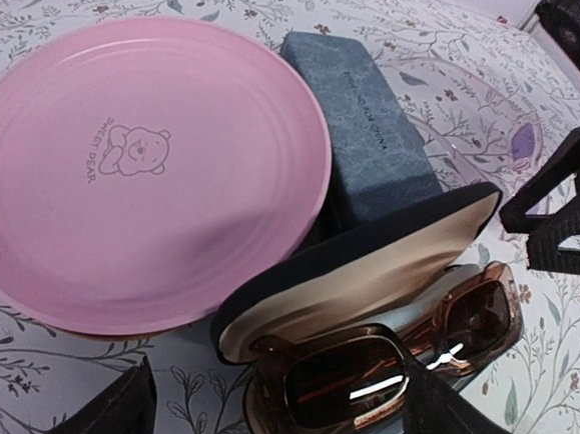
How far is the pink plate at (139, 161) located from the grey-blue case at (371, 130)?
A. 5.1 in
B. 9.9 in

A. 5.1 in

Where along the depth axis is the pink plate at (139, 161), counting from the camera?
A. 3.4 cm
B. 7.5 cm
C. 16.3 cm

C. 16.3 cm

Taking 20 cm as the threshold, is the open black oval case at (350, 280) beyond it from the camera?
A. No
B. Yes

A. No

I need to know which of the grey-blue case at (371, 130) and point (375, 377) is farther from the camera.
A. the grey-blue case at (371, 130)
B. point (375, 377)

A. the grey-blue case at (371, 130)

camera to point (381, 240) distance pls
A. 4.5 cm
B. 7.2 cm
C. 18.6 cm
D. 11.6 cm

D. 11.6 cm

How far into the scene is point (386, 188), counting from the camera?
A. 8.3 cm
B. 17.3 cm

B. 17.3 cm

